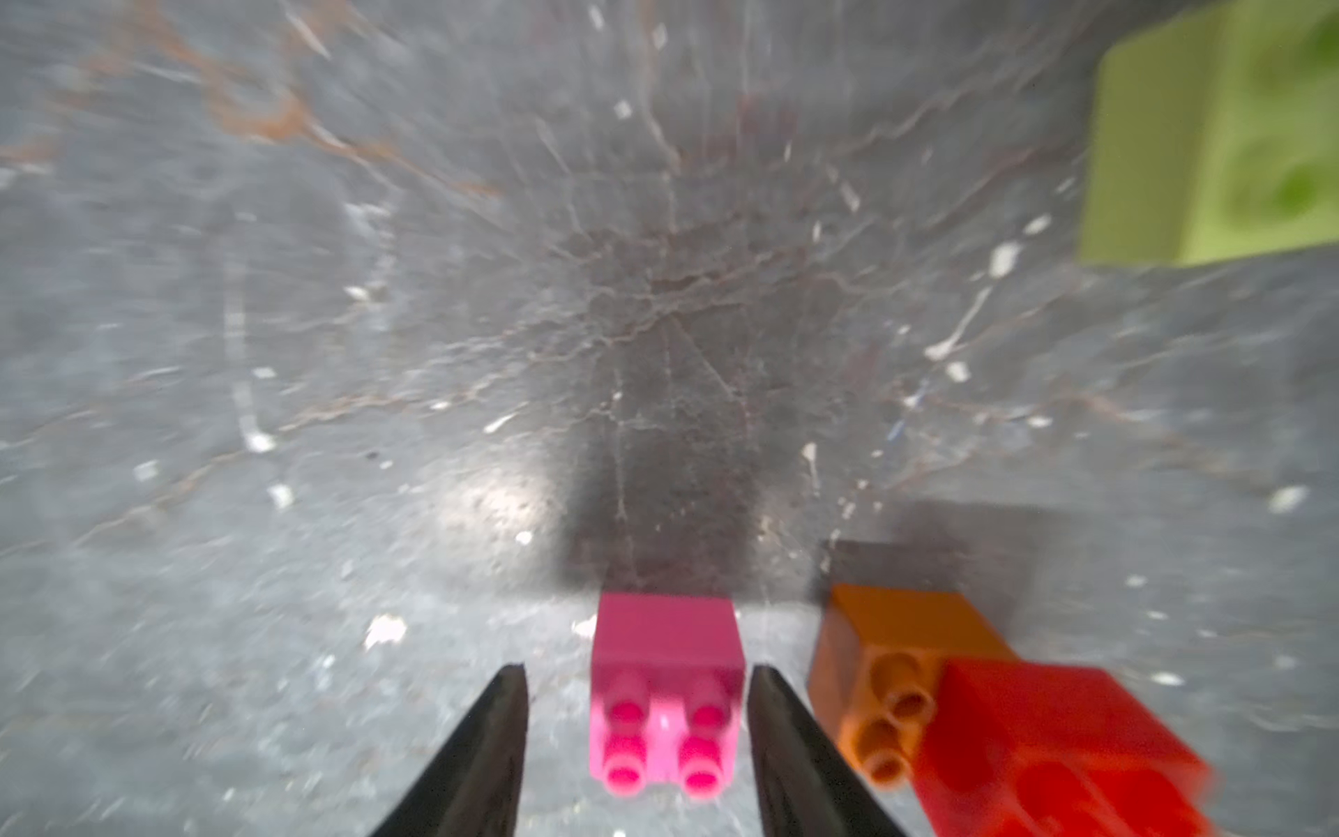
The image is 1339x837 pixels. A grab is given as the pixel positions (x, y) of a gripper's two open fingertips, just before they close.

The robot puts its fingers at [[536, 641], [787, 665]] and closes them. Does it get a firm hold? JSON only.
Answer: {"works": true}

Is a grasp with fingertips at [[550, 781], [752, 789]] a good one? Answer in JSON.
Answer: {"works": false, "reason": "misses"}

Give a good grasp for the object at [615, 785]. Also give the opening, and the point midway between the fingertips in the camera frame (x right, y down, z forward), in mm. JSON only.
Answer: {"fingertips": [[548, 664], [773, 671]], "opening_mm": 54, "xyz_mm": [4, 55, 111]}

